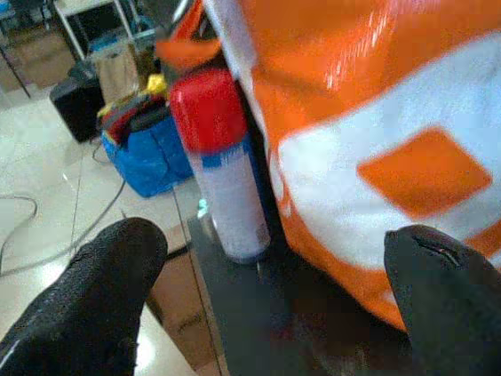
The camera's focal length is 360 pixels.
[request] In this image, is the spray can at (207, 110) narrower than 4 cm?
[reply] No
